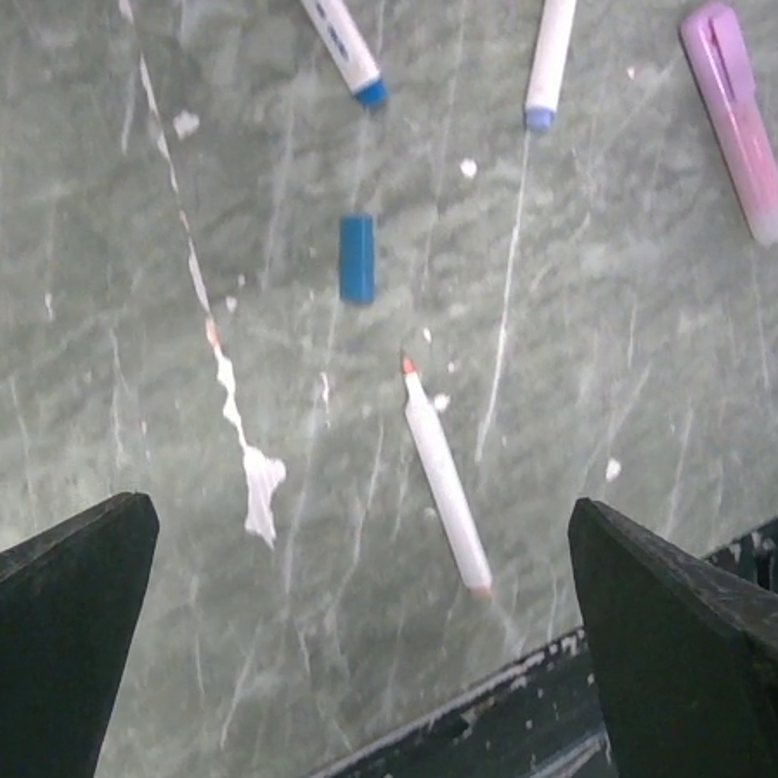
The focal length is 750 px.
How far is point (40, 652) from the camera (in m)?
0.10
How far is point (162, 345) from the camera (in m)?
0.25
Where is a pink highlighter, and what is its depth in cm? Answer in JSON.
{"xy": [713, 38], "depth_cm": 33.1}
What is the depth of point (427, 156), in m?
0.29
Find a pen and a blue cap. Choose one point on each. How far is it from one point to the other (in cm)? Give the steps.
Pen: at (432, 446), depth ≈ 30.7 cm
Blue cap: at (354, 229), depth ≈ 27.5 cm
Gap in the image plane ≈ 8.6 cm
Depth gap = 30.7 − 27.5 = 3.2 cm
Total distance = √(gap in the image plane² + depth gap²) = √(8.6² + 3.2²) = 9.2 cm
